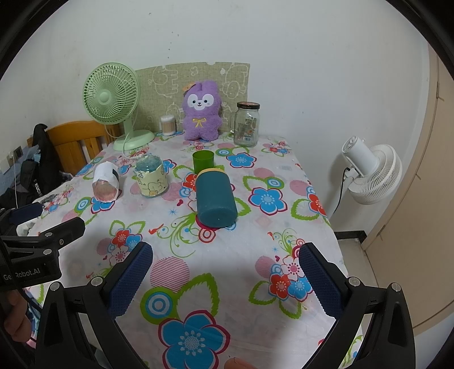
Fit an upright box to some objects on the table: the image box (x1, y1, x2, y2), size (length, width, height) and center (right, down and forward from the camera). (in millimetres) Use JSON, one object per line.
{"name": "teal cylindrical container", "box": [196, 168, 238, 228], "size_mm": [96, 61, 56], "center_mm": [-22, 27, 304]}

